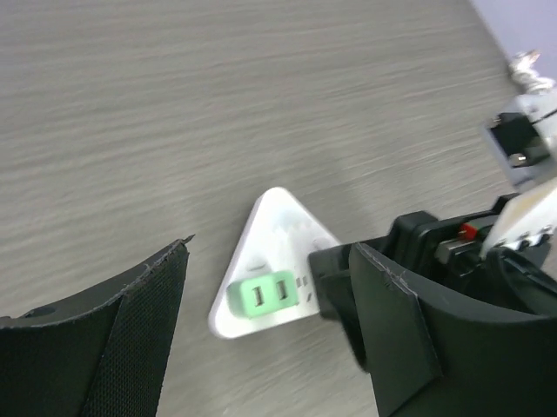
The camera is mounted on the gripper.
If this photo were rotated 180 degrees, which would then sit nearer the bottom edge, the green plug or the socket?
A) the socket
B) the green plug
A
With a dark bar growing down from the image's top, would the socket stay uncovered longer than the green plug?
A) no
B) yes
A
